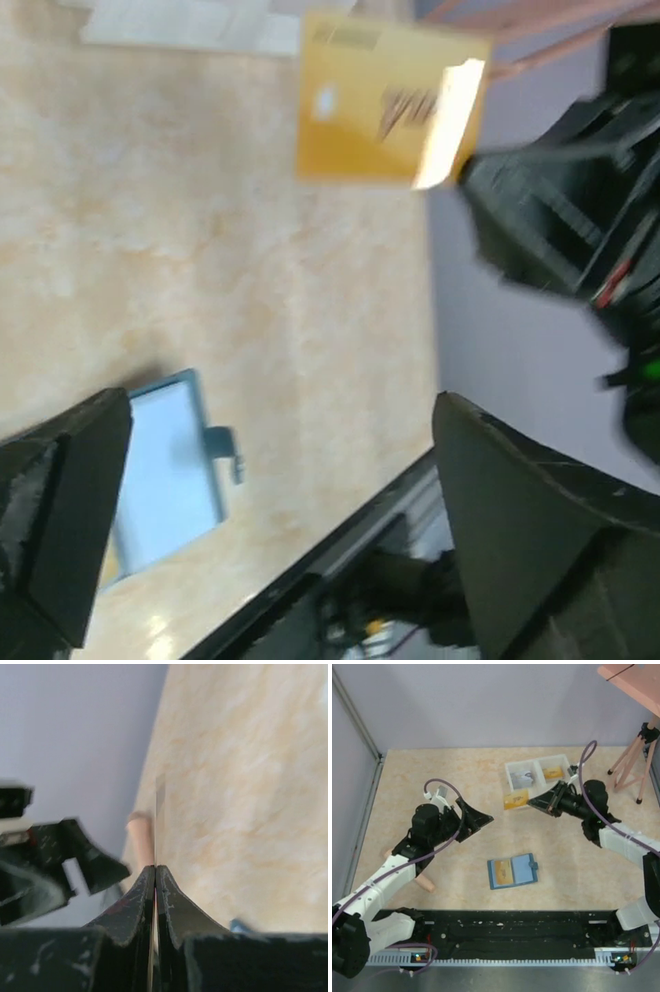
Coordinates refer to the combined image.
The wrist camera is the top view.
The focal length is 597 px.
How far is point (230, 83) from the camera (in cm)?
43.0
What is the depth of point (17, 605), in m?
0.087
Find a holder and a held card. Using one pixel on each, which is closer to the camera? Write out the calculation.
Holder: at (165, 474), depth ~ 34.3 cm
Held card: at (385, 96), depth ~ 20.2 cm
Depths: 20.2 < 34.3
Answer: held card
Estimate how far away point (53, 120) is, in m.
0.307
